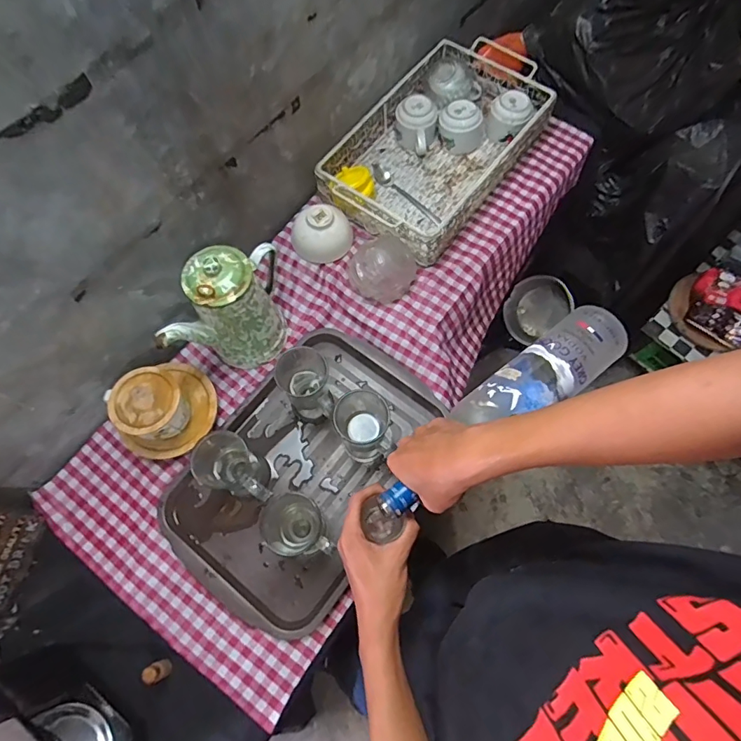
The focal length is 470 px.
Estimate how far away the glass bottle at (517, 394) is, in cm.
51.6
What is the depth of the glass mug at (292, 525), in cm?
65.9
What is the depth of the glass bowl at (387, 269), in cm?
79.4
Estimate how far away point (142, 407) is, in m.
0.670
